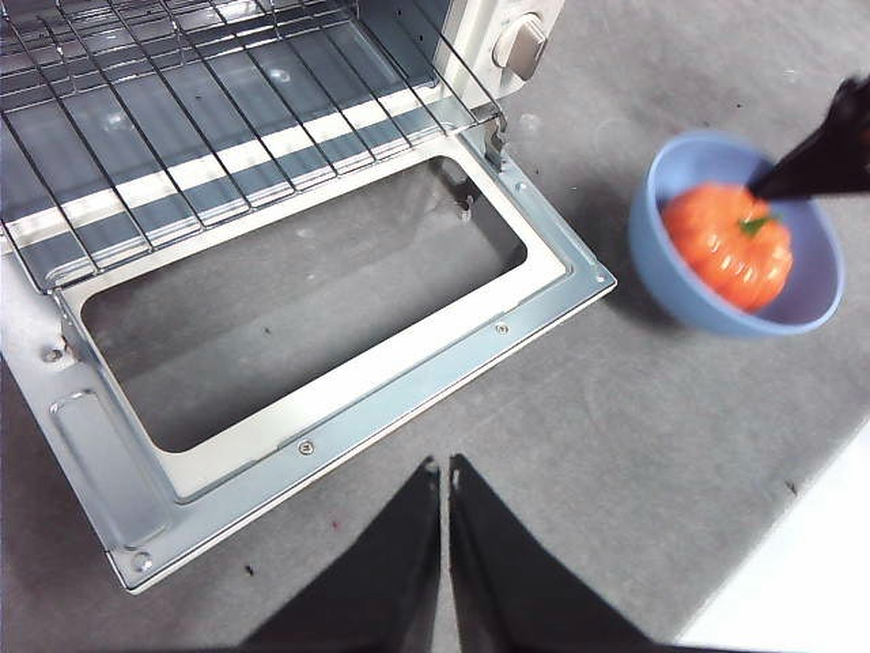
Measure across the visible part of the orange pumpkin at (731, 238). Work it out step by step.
True size: about 8.3 cm
Edges: (688, 191), (780, 291)
Size in the image = sqrt((780 - 688)^2 + (291 - 191)^2) = 136 px
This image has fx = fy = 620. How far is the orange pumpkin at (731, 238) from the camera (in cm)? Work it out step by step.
Distance from the camera = focal length * true size / size in the image = 620 * 8.3 / 136 = 37.8 cm
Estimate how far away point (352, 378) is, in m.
0.30
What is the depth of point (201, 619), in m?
0.27
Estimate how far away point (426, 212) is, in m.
0.41
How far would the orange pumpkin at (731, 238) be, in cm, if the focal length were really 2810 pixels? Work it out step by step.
Distance from the camera = focal length * true size / size in the image = 2810 * 8.3 / 136 = 171.5 cm
